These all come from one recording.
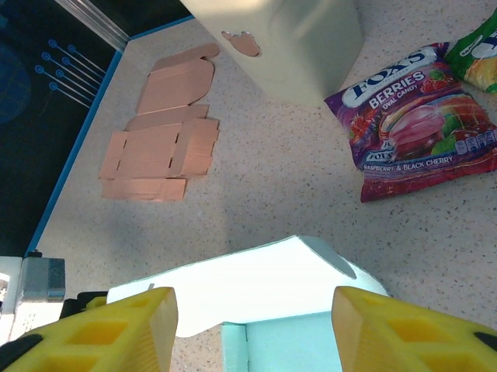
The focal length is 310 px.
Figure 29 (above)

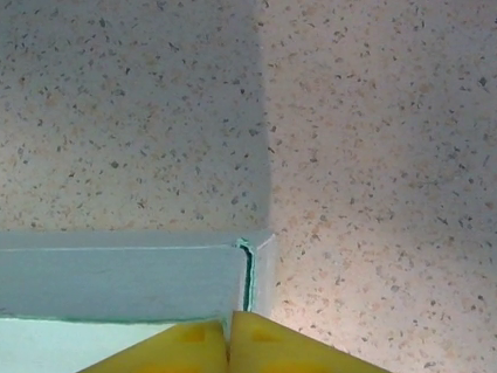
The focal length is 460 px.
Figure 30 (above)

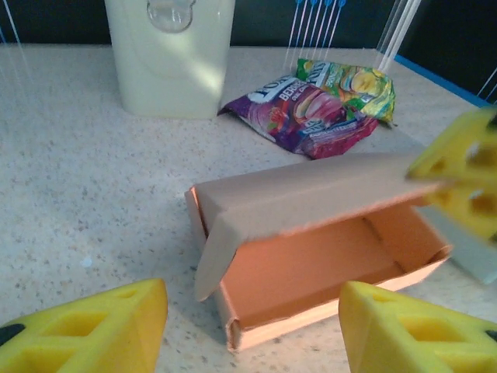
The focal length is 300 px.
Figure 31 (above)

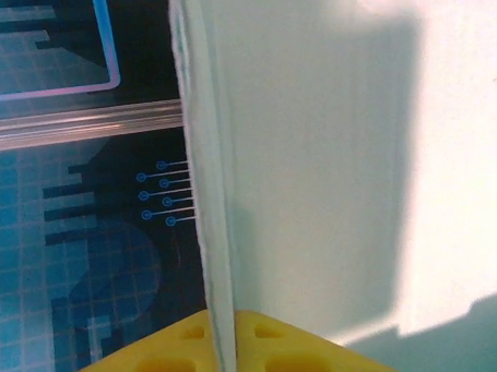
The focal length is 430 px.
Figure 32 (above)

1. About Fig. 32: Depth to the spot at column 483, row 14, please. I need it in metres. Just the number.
0.145
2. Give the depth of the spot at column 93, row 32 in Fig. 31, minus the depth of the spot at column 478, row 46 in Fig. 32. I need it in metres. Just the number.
0.362
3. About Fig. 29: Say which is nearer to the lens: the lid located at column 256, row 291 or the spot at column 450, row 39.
lid located at column 256, row 291
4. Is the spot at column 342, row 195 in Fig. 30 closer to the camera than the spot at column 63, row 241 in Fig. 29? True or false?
true
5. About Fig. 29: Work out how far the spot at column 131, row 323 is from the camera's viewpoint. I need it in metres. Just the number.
0.068
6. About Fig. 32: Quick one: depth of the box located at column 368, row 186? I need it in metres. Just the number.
0.150
